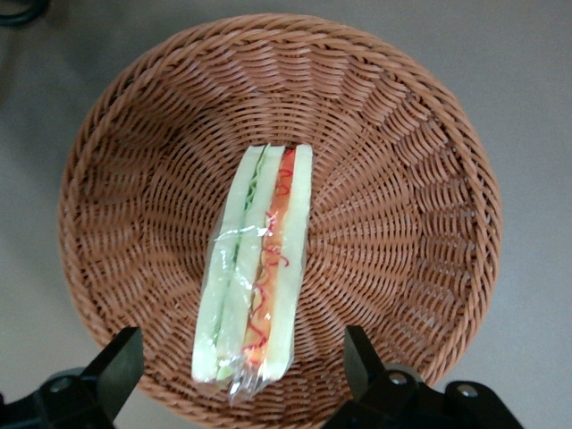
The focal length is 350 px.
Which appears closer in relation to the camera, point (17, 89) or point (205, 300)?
point (205, 300)

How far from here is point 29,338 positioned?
0.31 m

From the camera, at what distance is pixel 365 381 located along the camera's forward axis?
4.50 inches

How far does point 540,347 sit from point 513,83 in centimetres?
21.8

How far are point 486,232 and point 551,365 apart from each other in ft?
0.58

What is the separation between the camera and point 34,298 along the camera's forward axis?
0.31 m

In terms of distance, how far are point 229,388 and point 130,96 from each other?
0.574 ft

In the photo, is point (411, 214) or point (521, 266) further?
point (521, 266)

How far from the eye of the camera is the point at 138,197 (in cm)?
26.6

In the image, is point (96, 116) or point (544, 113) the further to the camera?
point (544, 113)

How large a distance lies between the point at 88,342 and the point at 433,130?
1.096ft

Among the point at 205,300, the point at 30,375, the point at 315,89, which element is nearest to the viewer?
the point at 205,300

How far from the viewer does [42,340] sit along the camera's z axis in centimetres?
31.4

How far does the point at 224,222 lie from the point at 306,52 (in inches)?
4.51

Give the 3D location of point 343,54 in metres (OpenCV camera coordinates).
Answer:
(0.033, -0.097, 0.204)

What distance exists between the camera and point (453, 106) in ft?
0.66

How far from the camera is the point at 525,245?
276 millimetres

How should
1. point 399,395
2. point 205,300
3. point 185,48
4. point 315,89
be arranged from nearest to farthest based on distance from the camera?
1. point 399,395
2. point 205,300
3. point 185,48
4. point 315,89

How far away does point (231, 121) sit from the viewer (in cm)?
25.0

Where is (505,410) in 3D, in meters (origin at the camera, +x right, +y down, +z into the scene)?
(0.058, 0.051, 0.092)

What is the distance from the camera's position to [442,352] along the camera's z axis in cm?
23.3

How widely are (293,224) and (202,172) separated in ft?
0.32

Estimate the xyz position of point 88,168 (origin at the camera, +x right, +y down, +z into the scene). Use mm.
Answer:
(-131, -33, 226)
